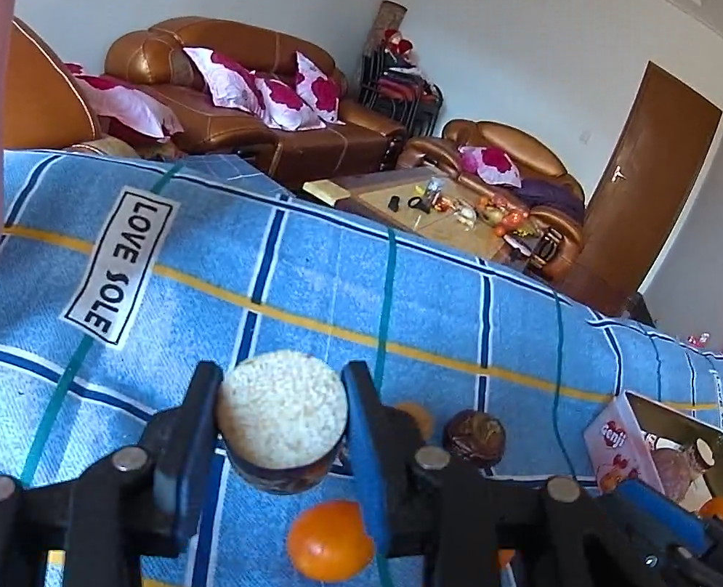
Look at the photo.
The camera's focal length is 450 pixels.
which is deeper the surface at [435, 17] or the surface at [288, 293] The surface at [435, 17].
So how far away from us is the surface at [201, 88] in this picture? 190.3 cm.
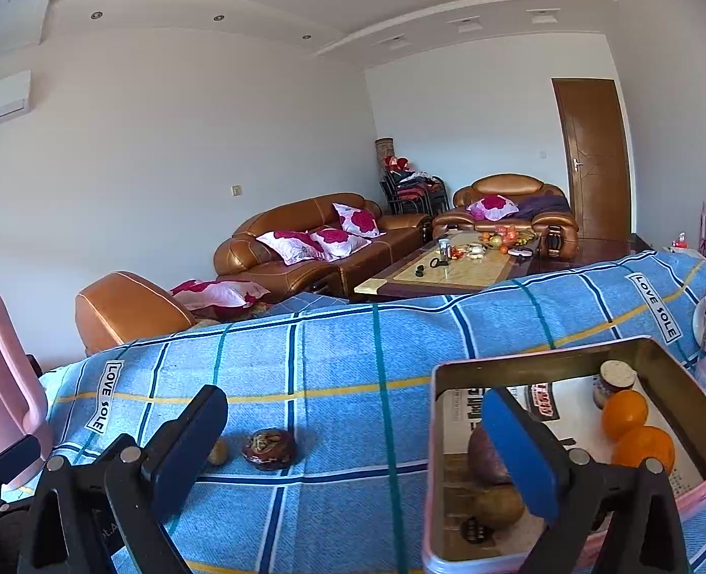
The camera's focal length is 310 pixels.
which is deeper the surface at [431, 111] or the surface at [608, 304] The surface at [431, 111].
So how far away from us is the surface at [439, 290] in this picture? 130.7 cm.
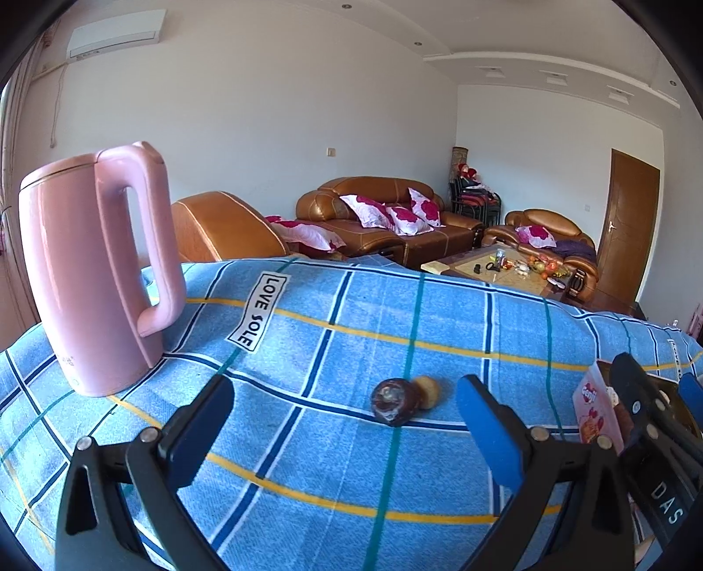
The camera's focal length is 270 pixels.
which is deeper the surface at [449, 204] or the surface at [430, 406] The surface at [449, 204].
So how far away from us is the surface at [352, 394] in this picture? 21.5 cm.
